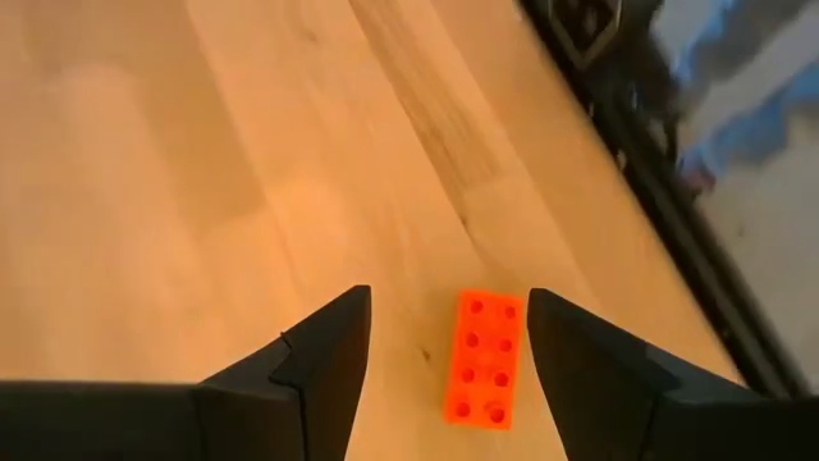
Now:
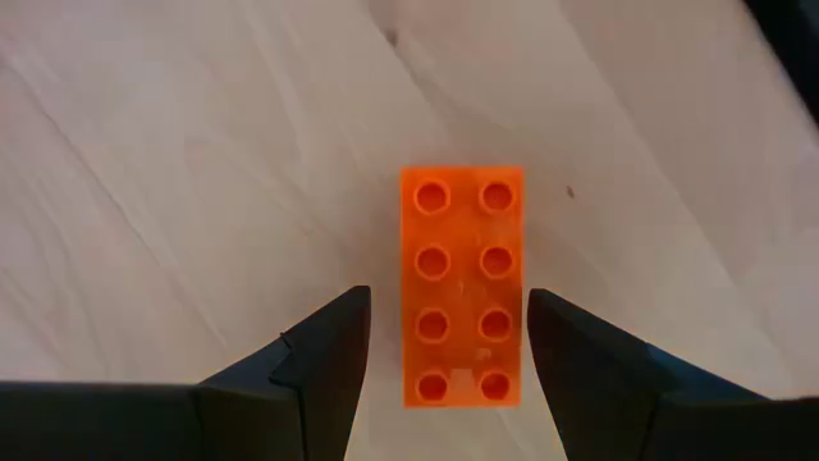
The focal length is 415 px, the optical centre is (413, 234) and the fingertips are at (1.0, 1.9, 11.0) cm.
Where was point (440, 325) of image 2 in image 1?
[471, 376]
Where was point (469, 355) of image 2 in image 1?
[484, 395]
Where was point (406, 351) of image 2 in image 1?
[451, 388]
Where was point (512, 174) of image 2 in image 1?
[517, 303]
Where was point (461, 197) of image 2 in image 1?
[491, 309]
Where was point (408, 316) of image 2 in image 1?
[455, 369]
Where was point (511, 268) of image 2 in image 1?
[511, 350]
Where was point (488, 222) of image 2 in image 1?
[503, 324]
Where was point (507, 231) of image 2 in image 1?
[512, 331]
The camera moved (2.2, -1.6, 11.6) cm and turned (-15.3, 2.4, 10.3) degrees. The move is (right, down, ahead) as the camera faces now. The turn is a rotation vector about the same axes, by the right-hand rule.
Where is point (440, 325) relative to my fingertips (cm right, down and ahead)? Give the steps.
Match in image 1: (471, 376)
Lens distortion: small
Corrected for the turn = (471, 376) rotated by (15.3, -2.4, -10.3) degrees = (464, 250)
Shift in y = 250 - 325 = -75 px
Pixels from centre = 250 - 234 = 16 px
Depth = (focal length * move down - pixels from centre * move ahead) / shift = (415 * (-1.6) - 16 * 11.6) / (-75) = (-664 - 185.6) / (-75) = -849.6 / (-75) = 11.3 cm
Right of the camera = (x - centre x) * depth / focal length = (440 - 413) * 11.3 / 415 = 0.7 cm
Down from the camera = (y - centre y) * depth / focal length = (325 - 234) * 11.3 / 415 = 2.5 cm
From the fingertips = (right, down, depth) - fingertips = (0.7, 2.5, 11.3) - (1.0, 1.9, 11.0) = (-0.3, 0.6, 0.3) cm
Between the fingers? yes
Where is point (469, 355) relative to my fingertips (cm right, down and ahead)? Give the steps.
Match in image 1: (484, 395)
Lens distortion: small
Corrected for the turn = (484, 395) rotated by (15.3, -2.4, -10.3) degrees = (479, 264)
Shift in y = 264 - 355 = -91 px
Pixels from centre = 264 - 234 = 30 px
Depth = (focal length * move down - pixels from centre * move ahead) / shift = (415 * (-1.6) - 30 * 11.6) / (-91) = (-664 - 348) / (-91) = -1012 / (-91) = 11.1 cm
Right of the camera = (x - centre x) * depth / focal length = (469 - 413) * 11.1 / 415 = 1.5 cm
Down from the camera = (y - centre y) * depth / focal length = (355 - 234) * 11.1 / 415 = 3.2 cm
From the fingertips = (right, down, depth) - fingertips = (1.5, 3.2, 11.1) - (1.0, 1.9, 11.0) = (0.5, 1.3, 0.1) cm
Between the fingers? maybe
